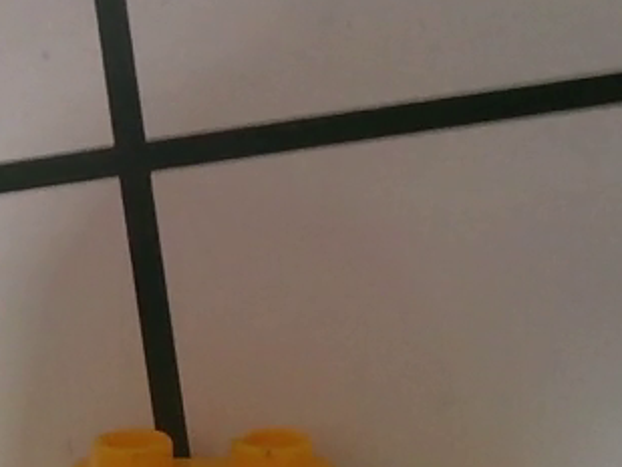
Taking depth into account, what's the distance between the spot at pixel (572, 451) and the spot at pixel (584, 292)? Answer in cm.
1.9
Compute the depth of the spot at pixel (431, 417) in camera coordinates. Answer in cm.
10.0
From where this photo was taken, how far away is the spot at pixel (584, 292)? Answer in cm.
10.1
Along the viewing direction, how far away is the spot at pixel (572, 451)? Answer in cm.
10.2
